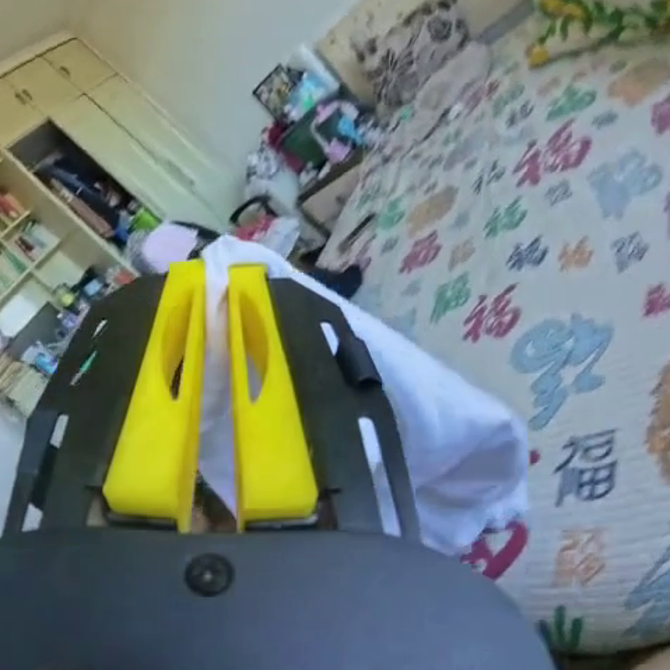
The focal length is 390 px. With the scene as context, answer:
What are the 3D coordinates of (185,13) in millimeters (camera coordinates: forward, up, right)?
(2164, 2417, -973)

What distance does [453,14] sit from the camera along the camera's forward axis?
1.59 m

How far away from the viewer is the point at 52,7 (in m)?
1.90

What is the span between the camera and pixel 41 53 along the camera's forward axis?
7.002 feet

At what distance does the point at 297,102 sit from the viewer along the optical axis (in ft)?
7.32

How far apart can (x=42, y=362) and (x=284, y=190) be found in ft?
6.98

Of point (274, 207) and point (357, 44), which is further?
point (274, 207)

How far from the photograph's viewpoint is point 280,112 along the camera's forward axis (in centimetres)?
252.4

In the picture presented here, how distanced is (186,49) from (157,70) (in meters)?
0.41

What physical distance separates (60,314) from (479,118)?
287.0 centimetres

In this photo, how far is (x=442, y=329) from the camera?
812mm

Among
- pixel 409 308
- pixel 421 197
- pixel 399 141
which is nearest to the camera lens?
pixel 409 308

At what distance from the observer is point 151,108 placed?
285.0 cm

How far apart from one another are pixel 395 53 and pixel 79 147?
8.077ft

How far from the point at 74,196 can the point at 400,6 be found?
263.9cm

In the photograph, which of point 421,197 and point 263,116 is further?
point 263,116

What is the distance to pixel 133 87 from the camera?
2.76 m

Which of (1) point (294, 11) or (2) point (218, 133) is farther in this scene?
(2) point (218, 133)

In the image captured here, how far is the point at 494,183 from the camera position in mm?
984

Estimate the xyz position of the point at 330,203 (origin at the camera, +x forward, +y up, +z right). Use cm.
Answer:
(239.4, 80.9, -0.3)

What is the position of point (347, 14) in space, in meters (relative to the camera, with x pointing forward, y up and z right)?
(1.972, 1.941, 0.219)

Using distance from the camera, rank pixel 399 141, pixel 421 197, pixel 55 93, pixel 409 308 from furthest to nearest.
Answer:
pixel 55 93 > pixel 399 141 > pixel 421 197 > pixel 409 308

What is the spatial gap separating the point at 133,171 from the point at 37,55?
1483 millimetres
